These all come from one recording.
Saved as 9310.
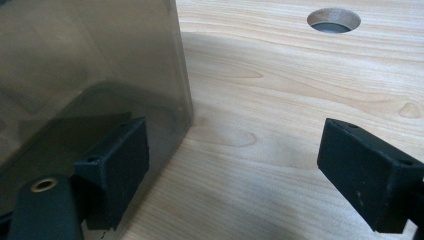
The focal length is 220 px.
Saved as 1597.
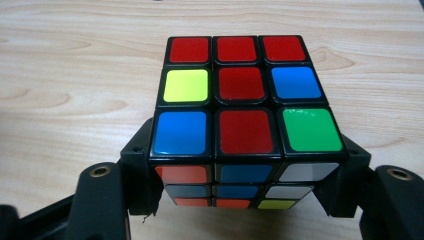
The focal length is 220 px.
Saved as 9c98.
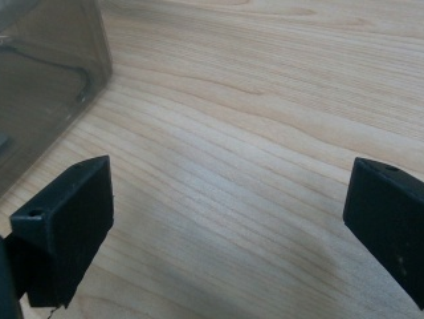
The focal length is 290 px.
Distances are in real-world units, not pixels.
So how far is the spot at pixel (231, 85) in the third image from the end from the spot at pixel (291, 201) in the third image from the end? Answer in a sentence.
From the spot at pixel (231, 85) in the third image from the end to the spot at pixel (291, 201) in the third image from the end it is 10.3 centimetres.
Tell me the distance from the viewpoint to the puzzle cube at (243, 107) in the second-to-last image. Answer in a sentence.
The image puts the puzzle cube at (243, 107) in the second-to-last image at a depth of 6.5 centimetres.
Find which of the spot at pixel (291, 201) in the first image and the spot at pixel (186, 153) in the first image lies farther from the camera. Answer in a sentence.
Between the spot at pixel (291, 201) in the first image and the spot at pixel (186, 153) in the first image, the greater distance from the camera belongs to the spot at pixel (186, 153) in the first image.
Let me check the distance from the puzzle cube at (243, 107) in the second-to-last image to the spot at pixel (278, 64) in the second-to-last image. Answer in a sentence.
The distance from the puzzle cube at (243, 107) in the second-to-last image to the spot at pixel (278, 64) in the second-to-last image is 2.1 centimetres.
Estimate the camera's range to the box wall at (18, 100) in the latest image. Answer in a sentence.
Relative to the camera, the box wall at (18, 100) in the latest image sits at a depth of 17.0 centimetres.
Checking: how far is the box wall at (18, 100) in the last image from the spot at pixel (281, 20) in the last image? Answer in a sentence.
The real-world distance between the box wall at (18, 100) in the last image and the spot at pixel (281, 20) in the last image is approximately 18.2 centimetres.
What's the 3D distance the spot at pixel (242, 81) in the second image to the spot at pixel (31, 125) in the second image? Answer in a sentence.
A string stretched from the spot at pixel (242, 81) in the second image to the spot at pixel (31, 125) in the second image would measure 17.2 centimetres.
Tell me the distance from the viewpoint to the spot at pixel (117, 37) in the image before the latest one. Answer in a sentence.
Seen from the camera, the spot at pixel (117, 37) in the image before the latest one lies at a depth of 20.9 centimetres.
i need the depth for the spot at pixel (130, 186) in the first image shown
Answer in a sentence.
The spot at pixel (130, 186) in the first image shown has a depth from the camera of 7.8 centimetres.
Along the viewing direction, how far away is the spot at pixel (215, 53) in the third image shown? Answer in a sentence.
The spot at pixel (215, 53) in the third image shown is at a depth of 18.7 centimetres.
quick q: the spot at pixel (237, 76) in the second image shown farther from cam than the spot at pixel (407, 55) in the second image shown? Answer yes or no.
no
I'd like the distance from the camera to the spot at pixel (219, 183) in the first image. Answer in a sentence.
The camera sees the spot at pixel (219, 183) in the first image at a depth of 13.7 centimetres.
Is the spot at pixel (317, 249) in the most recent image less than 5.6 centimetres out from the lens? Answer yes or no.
no
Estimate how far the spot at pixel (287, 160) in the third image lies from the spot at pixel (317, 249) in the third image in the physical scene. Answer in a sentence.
From the spot at pixel (317, 249) in the third image to the spot at pixel (287, 160) in the third image it is 4.2 centimetres.
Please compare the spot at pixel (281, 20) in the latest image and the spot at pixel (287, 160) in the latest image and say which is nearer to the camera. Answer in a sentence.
The spot at pixel (281, 20) in the latest image and the spot at pixel (287, 160) in the latest image differ in depth, and the closer of them is the spot at pixel (287, 160) in the latest image.
